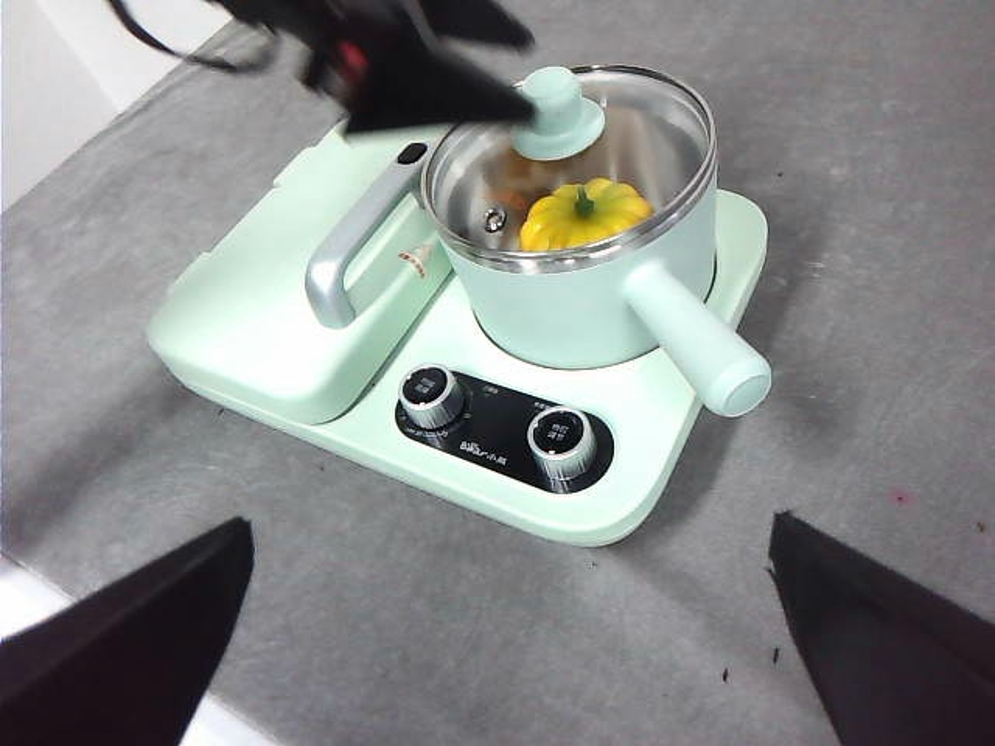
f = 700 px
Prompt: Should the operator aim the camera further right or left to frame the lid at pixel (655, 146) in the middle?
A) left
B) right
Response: B)

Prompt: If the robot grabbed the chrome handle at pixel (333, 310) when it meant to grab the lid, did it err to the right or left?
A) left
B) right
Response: A)

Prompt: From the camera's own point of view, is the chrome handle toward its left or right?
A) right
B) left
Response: B)

